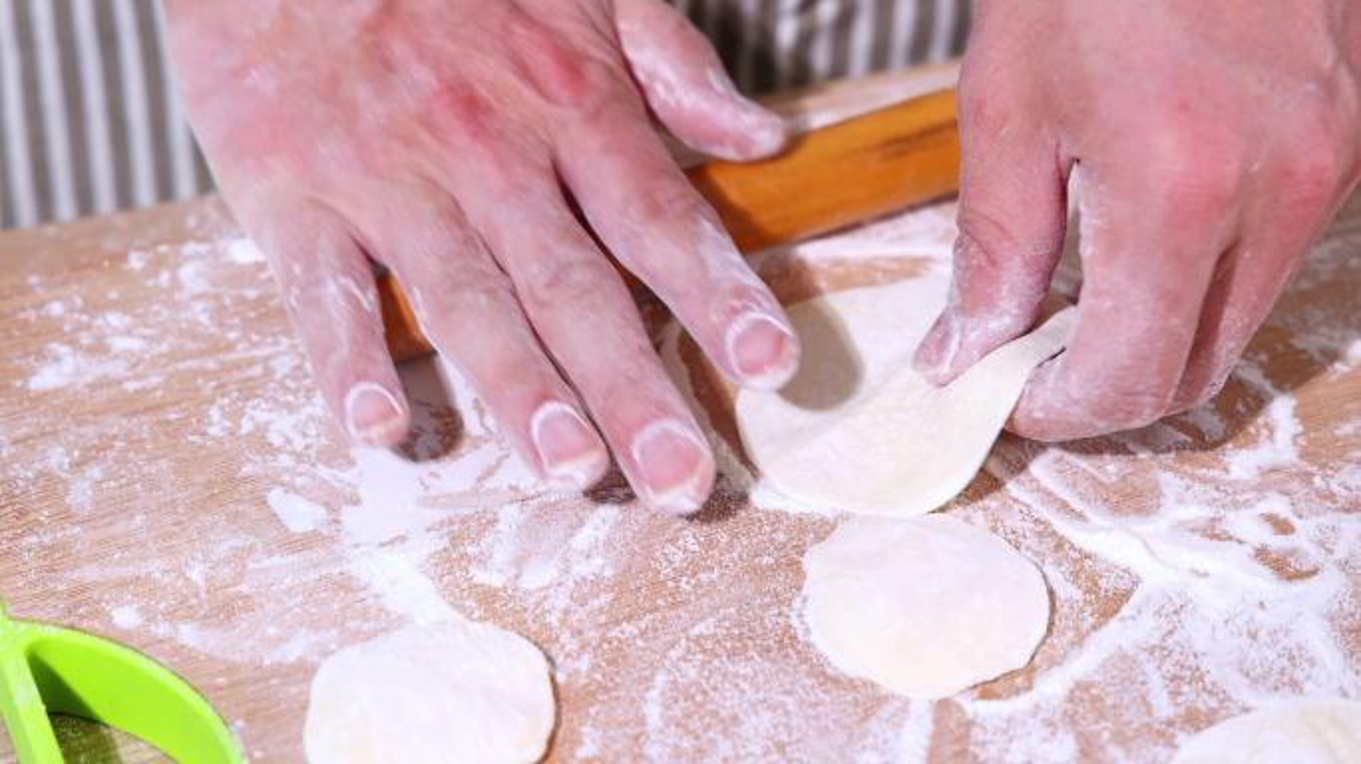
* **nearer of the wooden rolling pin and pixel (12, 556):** Pixel (12, 556).
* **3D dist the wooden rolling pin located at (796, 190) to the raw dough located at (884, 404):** 7.0 cm.
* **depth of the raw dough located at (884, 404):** 46.5 cm.
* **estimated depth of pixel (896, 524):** 45.0 cm.
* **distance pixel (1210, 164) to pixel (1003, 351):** 6.1 cm.
